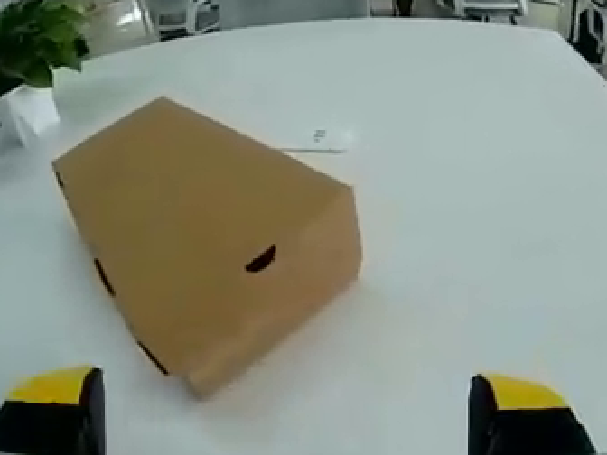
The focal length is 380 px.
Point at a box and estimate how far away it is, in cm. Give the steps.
Position in the image: (221, 241)
Edges: (110, 292), (301, 164)
Size in pixels = √((301 - 110)² + (292 - 164)²) = 230 px
True size ≈ 16.6 cm
Distance from the camera = focal length · true size / size in pixels = 380 · 16.6 / 230 = 27.4 cm
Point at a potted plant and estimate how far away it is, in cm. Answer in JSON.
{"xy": [4, 60], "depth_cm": 59.3}
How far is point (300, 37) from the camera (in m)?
0.965
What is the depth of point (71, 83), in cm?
107.5
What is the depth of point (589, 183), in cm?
35.6
